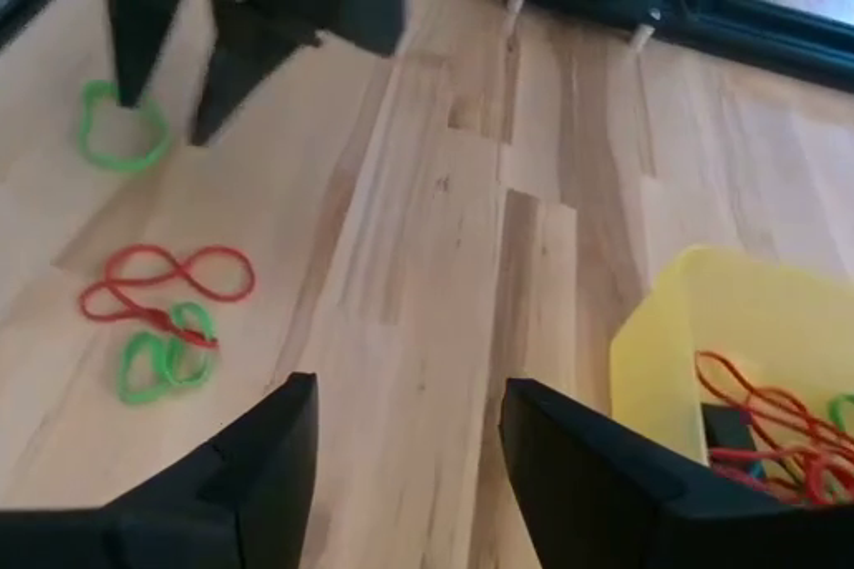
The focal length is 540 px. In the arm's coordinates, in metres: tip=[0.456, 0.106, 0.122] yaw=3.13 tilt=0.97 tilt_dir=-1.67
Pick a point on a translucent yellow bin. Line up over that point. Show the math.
Translucent yellow bin: pixel (737, 306)
Where the gripper would land: (352, 527)
Gap right in the image ≈ 0.179 m
Gap up in the image ≈ 0.097 m
Image right, in the arm's axes = (cos(yaw), sin(yaw)) = (cos(3.13), sin(3.13)) = (-1.000, 0.012)
Image up, in the arm's axes = (-sin(yaw), cos(yaw)) = (-0.012, -1.000)
Move = gap right × image right + gap up × image up = 0.179 × (-1.000, 0.012) + 0.097 × (-0.012, -1.000) = (-0.180, -0.095) m
New position = tip + move = (0.456, 0.106) + (-0.180, -0.095) = (0.276, 0.011) m
Distance to move = √((-0.180)² + (-0.095)²) = 0.204 m
Lined up before the move (within 0.02 m)? 0.204 ≥ 0.02, so no
